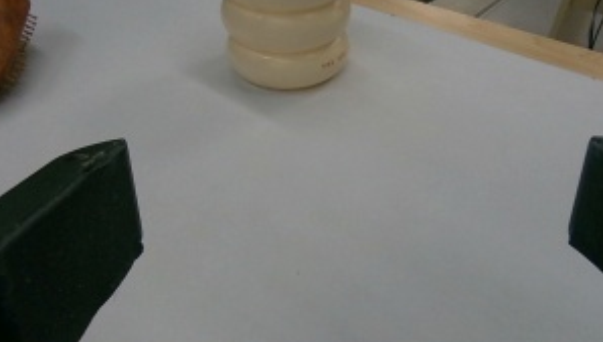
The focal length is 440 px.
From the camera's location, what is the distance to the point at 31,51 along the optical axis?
40.8 cm

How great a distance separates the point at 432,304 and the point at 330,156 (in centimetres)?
12.0

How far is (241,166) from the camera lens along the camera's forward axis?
0.291m

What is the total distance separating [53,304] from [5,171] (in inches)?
10.85

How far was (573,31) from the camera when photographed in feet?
4.498

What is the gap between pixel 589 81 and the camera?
358 millimetres

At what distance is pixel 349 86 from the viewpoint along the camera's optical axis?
359 mm

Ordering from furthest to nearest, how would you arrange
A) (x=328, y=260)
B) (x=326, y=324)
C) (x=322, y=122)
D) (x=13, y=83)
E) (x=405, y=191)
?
(x=13, y=83) > (x=322, y=122) > (x=405, y=191) > (x=328, y=260) > (x=326, y=324)

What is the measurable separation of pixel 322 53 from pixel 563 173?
0.624 feet

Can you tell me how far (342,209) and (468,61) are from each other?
21.3 cm

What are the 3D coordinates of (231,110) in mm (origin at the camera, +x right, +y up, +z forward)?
(-53, 46, 338)

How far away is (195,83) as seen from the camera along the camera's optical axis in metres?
0.366

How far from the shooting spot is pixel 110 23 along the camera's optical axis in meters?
0.452

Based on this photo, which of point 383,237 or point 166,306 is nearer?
point 166,306

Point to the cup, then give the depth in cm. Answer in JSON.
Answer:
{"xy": [286, 11], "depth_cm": 30.8}

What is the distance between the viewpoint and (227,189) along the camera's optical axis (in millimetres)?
277

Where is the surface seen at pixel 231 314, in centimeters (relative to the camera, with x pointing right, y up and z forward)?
(-3.3, -6.9, 21.5)

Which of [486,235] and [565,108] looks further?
[565,108]
